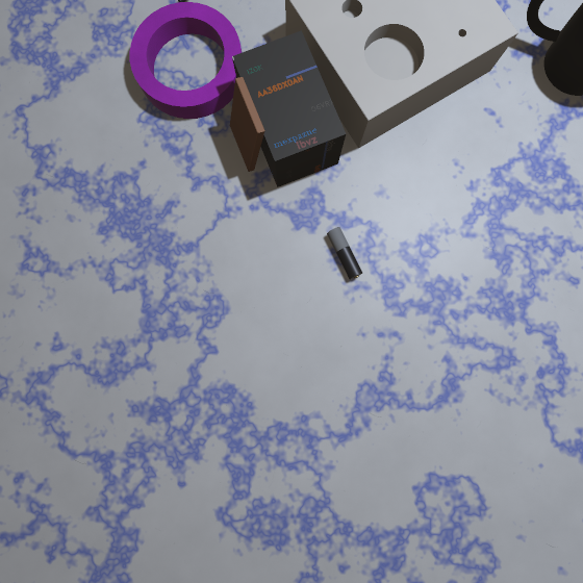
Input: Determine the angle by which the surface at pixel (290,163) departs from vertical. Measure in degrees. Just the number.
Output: 0
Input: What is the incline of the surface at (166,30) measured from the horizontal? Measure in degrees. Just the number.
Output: 89
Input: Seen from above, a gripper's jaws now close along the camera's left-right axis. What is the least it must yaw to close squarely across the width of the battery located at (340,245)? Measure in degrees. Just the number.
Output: 25
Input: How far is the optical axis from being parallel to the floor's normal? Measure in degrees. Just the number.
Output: 6
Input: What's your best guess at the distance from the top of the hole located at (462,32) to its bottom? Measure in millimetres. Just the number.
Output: 8
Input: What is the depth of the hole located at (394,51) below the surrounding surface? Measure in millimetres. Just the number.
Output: 18
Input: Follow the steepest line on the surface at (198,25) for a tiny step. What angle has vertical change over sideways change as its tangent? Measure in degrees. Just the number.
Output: 89
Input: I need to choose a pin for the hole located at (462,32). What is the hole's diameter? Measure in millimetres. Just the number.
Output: 7
